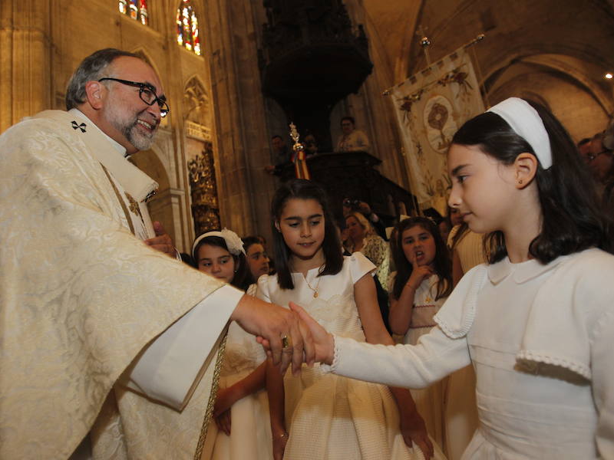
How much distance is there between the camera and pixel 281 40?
6.80m

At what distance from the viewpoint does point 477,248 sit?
2.81 m

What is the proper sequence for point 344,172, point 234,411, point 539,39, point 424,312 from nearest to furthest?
point 234,411, point 424,312, point 344,172, point 539,39

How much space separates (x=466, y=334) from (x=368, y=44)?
23.1 ft

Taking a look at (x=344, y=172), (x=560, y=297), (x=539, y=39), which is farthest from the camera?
(x=539, y=39)

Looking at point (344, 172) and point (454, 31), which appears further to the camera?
point (454, 31)

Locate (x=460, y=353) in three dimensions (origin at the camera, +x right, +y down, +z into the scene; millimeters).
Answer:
(494, 400, 1376)

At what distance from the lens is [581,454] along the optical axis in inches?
40.6

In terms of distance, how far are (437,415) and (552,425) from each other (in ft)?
5.29

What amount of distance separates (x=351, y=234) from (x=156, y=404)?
367cm

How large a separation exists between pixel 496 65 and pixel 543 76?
346 cm

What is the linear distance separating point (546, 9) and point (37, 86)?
16.9 m

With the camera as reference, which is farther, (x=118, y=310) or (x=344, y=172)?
(x=344, y=172)

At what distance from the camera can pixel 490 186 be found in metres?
1.23

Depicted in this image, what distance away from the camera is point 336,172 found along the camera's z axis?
20.7ft

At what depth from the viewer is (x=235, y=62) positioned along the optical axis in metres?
7.57

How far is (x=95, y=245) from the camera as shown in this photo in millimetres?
1181

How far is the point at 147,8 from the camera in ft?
64.7

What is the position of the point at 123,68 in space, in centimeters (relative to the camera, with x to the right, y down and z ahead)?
(-84, -74, 196)

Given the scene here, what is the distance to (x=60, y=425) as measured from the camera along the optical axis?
113 cm

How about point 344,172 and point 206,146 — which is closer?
point 344,172

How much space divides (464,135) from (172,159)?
18452 millimetres

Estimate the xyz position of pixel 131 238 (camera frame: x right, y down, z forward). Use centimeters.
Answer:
(-50, 3, 122)
